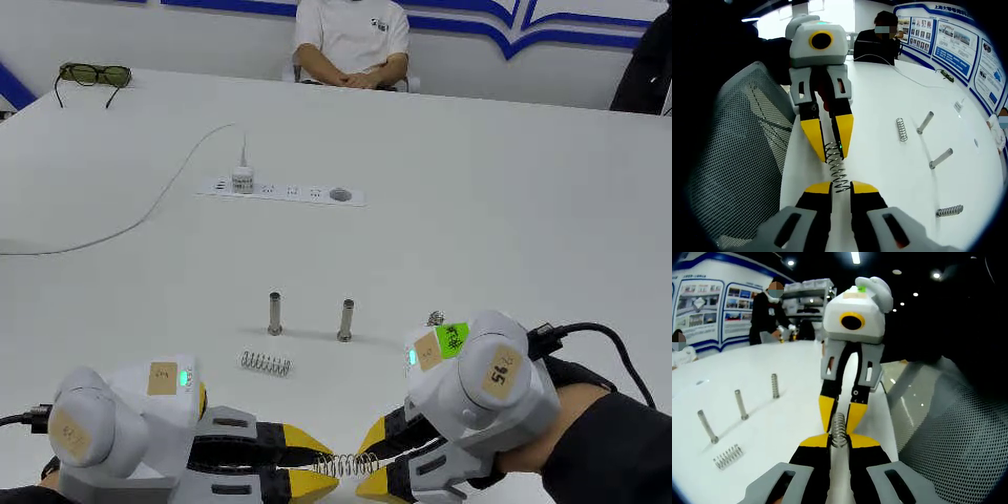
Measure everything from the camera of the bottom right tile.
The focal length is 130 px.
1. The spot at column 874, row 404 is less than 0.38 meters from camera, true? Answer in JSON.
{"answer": true}
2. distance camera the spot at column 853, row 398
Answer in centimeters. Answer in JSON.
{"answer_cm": 14.7}
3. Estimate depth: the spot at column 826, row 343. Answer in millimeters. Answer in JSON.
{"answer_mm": 173}
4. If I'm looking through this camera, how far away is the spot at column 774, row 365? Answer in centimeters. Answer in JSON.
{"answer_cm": 49.0}
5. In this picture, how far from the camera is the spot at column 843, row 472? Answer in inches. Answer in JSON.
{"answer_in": 5.0}
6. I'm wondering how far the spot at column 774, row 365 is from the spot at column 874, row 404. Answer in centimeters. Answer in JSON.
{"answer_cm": 43.7}
